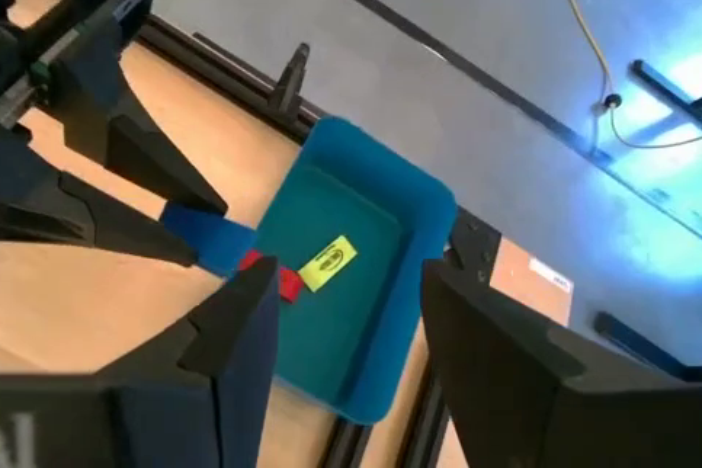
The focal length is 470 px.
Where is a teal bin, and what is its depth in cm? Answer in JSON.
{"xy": [356, 194], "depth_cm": 41.1}
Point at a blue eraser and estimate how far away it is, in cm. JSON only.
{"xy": [221, 240], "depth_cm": 17.2}
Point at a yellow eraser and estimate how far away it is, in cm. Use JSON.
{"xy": [337, 255], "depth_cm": 38.1}
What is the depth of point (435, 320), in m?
0.095
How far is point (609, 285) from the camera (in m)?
1.678
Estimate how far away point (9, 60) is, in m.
0.148
